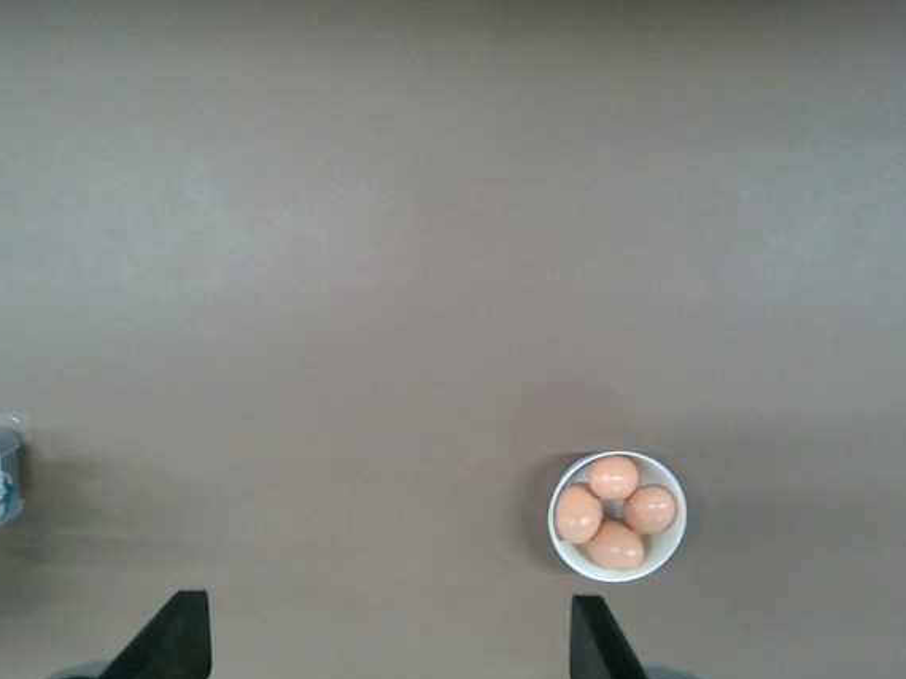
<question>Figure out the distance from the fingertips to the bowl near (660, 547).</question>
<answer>444 millimeters</answer>
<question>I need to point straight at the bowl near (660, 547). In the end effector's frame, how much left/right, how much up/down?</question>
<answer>214 millimeters right; 129 millimeters down</answer>
